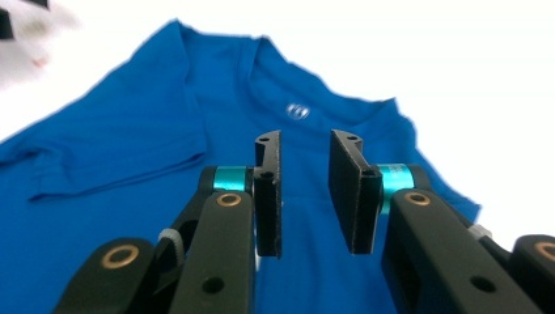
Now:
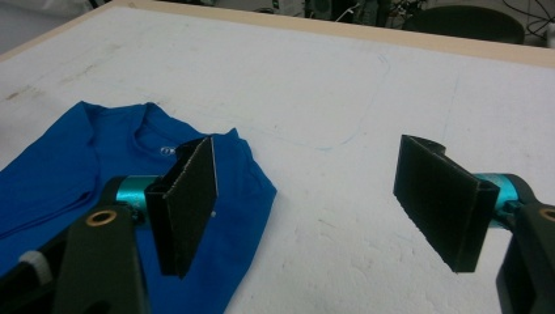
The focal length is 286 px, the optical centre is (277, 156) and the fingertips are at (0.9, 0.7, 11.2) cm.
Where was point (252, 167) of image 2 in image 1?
[420, 157]
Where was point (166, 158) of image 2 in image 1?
[297, 122]
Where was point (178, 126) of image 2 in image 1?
[303, 77]
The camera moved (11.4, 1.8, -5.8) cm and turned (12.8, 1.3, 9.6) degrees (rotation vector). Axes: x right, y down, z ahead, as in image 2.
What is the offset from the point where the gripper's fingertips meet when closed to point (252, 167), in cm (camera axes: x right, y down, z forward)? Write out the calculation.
In image 1: (420, 157)
Lens distortion: small
Corrected for the turn = (420, 157) rotated by (-12.8, -1.3, -9.6) degrees = (418, 197)
Disparity in x = 418 − 252 = 166 px
Pixels from centre = 418 − 277 = 141 px
Depth = (focal length × move right − pixels from centre × move ahead) ÷ disparity = (286 × 11.4 − 141 × (-5.8)) ÷ 166 = (3260.4 − (-817.8)) ÷ 166 = 4078.2 ÷ 166 = 24.6 cm
Right of the camera = (x − centre x) × depth ÷ focal length = (252 − 277) × 24.6 ÷ 286 = -2.2 cm
Down from the camera = (y − centre y) × depth ÷ focal length = (167 − 156) × 24.6 ÷ 286 = 0.9 cm
Offset = (right, down, depth) − fingertips = (-2.2, 0.9, 24.6) − (0.9, 0.7, 11.2) = (-3.1, 0.2, 13.4) cm
Would the fingertips close on that exact spot? no
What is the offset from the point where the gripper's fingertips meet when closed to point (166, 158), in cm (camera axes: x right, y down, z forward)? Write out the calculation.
In image 1: (297, 122)
Lens distortion: small
Corrected for the turn = (297, 122) rotated by (-12.8, -1.3, -9.6) degrees = (290, 184)
Disparity in x = 290 − 166 = 124 px
Pixels from centre = 290 − 277 = 13 px
Depth = (focal length × move right − pixels from centre × move ahead) ÷ disparity = (286 × 11.4 − 13 × (-5.8)) ÷ 124 = (3260.4 − (-75.4)) ÷ 124 = 3335.8 ÷ 124 = 26.9 cm
Right of the camera = (x − centre x) × depth ÷ focal length = (166 − 277) × 26.9 ÷ 286 = -10.4 cm
Down from the camera = (y − centre y) × depth ÷ focal length = (158 − 156) × 26.9 ÷ 286 = 0.2 cm
Offset = (right, down, depth) − fingertips = (-10.4, 0.2, 26.9) − (0.9, 0.7, 11.2) = (-11.3, -0.5, 15.7) cm
Would the fingertips close on that exact spot? no
